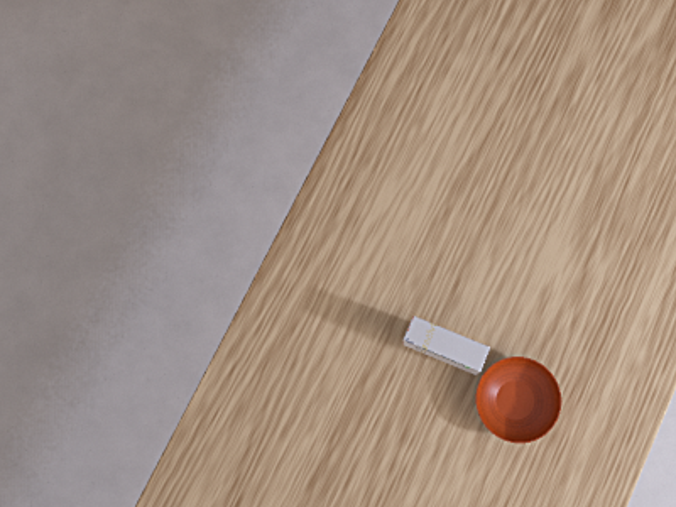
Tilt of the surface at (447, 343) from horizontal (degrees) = 0
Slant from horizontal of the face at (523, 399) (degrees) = 0
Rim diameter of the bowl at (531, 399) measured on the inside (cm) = 9
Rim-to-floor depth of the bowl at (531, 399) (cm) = 3
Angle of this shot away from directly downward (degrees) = 12
